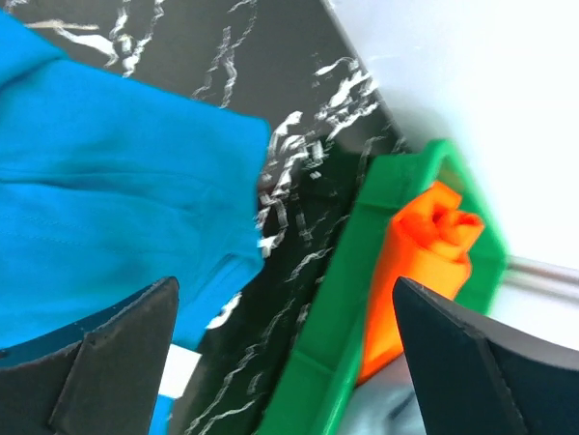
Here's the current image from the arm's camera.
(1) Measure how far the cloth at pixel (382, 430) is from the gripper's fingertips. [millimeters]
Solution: 132 millimetres
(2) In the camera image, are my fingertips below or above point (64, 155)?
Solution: below
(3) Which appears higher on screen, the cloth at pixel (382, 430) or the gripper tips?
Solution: the gripper tips
